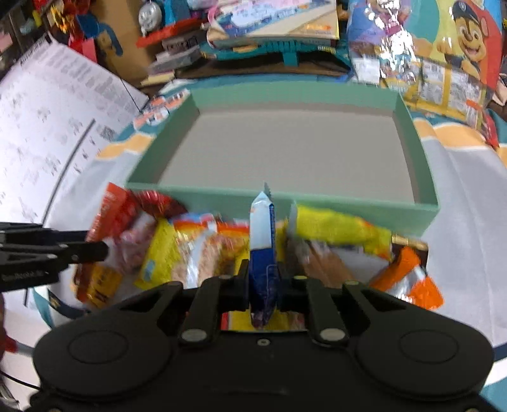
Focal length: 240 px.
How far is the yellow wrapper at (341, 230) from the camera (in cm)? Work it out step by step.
Real size ≈ 2.8 cm
Endpoints: (338, 245), (346, 214)
Size in the image = √((346 - 338)² + (245 - 214)²) = 32 px
Depth = focal length · real size / size in the image = 240 · 2.8 / 32 = 21.0 cm
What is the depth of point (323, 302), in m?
0.073
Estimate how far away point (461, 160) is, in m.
0.266
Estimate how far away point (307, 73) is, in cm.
46.8
